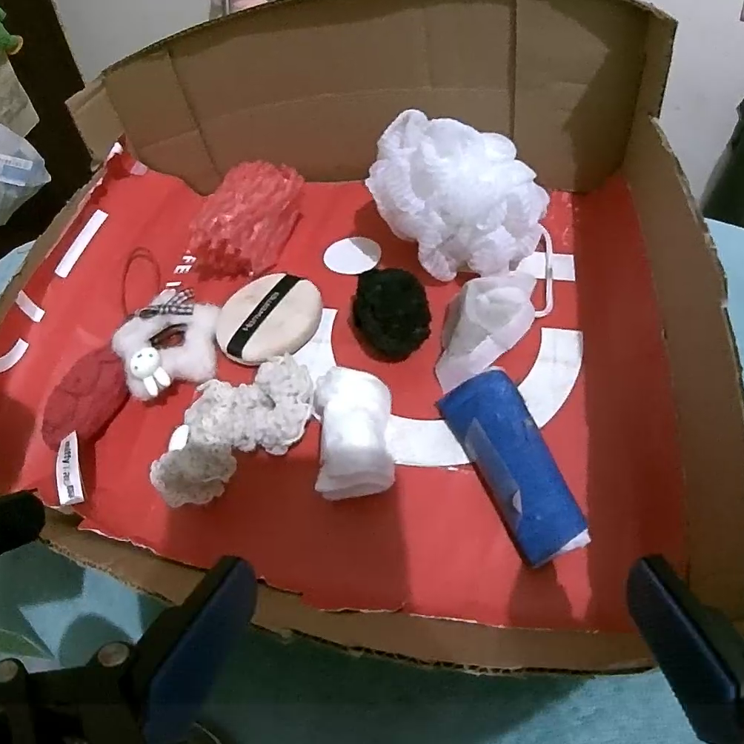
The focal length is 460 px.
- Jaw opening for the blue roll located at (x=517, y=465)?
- 28 mm
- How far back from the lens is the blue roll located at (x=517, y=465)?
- 160 mm
